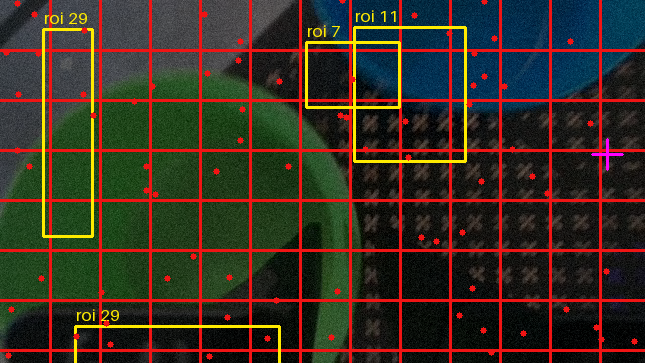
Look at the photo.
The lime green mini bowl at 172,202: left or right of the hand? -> That's left.
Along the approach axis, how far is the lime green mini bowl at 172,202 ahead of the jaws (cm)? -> 4.5 centimetres forward.
